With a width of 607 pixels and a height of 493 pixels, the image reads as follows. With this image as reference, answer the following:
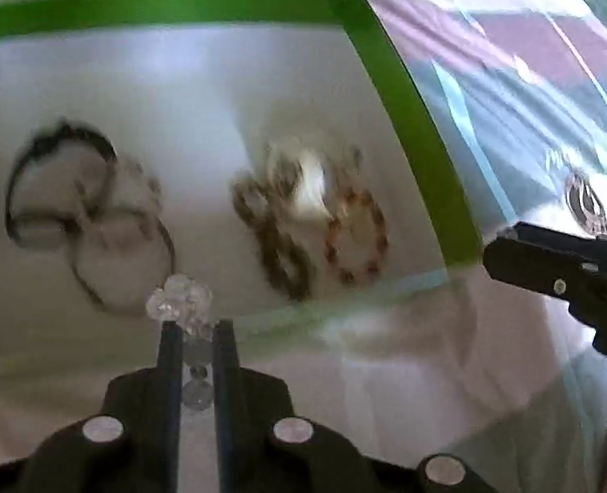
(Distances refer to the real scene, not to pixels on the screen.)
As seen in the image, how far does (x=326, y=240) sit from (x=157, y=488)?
0.240 meters

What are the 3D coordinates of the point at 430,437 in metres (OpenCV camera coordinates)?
(0.087, 0.123, 0.299)

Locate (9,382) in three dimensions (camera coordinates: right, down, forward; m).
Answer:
(-0.148, 0.074, 0.216)

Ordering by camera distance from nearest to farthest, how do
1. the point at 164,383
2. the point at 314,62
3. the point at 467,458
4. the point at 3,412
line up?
the point at 164,383, the point at 3,412, the point at 467,458, the point at 314,62

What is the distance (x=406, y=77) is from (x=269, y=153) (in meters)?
0.105

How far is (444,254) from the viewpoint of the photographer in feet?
0.997

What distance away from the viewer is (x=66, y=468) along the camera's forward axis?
6.5 centimetres

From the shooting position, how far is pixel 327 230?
11.82 inches

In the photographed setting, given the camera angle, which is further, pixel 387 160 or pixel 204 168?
pixel 387 160

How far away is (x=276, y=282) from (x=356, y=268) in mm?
56

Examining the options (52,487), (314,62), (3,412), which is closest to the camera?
(52,487)

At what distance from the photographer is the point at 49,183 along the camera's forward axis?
0.261 meters

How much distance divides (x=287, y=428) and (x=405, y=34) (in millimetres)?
407

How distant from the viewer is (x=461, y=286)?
349mm

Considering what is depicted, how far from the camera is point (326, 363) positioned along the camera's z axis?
289 mm

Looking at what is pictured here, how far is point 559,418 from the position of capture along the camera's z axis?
0.346 meters

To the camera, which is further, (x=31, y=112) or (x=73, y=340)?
(x=31, y=112)

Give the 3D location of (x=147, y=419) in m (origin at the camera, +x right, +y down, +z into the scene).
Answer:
(-0.028, 0.033, 0.084)

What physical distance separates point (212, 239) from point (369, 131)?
0.139 metres

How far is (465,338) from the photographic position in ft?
1.098

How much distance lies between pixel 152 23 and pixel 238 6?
0.058 meters

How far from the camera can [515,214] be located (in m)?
0.400

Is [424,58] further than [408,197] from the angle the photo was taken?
Yes
